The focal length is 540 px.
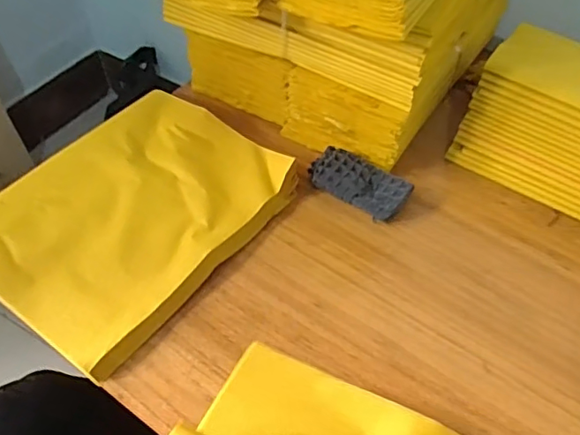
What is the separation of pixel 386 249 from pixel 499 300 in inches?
4.78

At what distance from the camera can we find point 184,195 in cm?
57.2

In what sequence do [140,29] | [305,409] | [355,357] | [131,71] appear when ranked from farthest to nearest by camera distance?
[140,29]
[131,71]
[355,357]
[305,409]

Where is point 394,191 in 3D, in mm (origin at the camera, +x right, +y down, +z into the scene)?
(111, -27, 570)

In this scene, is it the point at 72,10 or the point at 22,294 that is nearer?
the point at 22,294

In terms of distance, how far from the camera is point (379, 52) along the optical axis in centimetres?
53.6

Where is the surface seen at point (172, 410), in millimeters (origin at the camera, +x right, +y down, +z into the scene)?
(-97, 160, 442)

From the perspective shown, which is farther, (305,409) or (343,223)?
(343,223)

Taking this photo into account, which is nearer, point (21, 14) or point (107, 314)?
point (107, 314)

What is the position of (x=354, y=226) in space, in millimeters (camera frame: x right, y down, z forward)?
(69, 10, 570)

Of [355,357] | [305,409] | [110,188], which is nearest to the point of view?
[305,409]

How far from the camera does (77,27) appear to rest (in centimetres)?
127.9

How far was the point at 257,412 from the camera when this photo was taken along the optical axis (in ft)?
1.420

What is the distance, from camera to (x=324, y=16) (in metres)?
0.511

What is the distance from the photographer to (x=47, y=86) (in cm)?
122.2

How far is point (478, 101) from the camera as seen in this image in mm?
586

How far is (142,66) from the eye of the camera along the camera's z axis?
3.998ft

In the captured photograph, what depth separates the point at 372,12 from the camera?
0.487 meters

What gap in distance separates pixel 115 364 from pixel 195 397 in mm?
76

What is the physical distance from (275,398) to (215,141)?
30.4cm

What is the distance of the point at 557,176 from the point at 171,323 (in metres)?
0.428

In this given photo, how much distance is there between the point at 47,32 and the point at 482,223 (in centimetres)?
107.7

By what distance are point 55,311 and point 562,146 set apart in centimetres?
52.5
